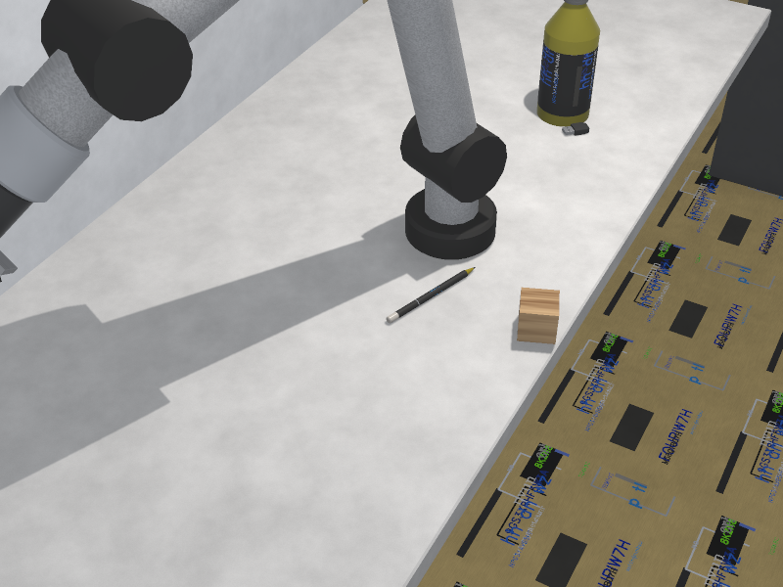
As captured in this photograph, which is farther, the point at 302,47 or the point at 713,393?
the point at 713,393

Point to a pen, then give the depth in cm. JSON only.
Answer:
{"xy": [429, 295], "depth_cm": 112.5}

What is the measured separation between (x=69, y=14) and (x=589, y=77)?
0.754 m

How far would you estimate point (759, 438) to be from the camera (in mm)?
2083

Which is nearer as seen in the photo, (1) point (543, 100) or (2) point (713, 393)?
(1) point (543, 100)

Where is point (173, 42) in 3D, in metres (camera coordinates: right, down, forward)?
(-0.152, -0.175, 0.757)

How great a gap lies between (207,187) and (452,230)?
314 mm

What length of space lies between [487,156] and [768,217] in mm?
1695

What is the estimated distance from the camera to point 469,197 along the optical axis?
113.1cm

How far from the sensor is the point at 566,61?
131.5 centimetres

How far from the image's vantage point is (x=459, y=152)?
1.090 m

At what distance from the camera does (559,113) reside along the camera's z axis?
136.5 centimetres

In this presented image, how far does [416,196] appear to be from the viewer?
3.964 ft

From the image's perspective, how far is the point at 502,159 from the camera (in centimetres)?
113.3

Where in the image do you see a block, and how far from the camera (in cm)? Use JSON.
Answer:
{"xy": [538, 315], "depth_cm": 105.7}

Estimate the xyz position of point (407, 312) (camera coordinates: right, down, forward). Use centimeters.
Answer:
(1.7, 2.0, 111.2)

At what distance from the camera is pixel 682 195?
267.4cm

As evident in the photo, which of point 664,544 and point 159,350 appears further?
point 664,544

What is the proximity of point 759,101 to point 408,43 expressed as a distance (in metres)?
1.774
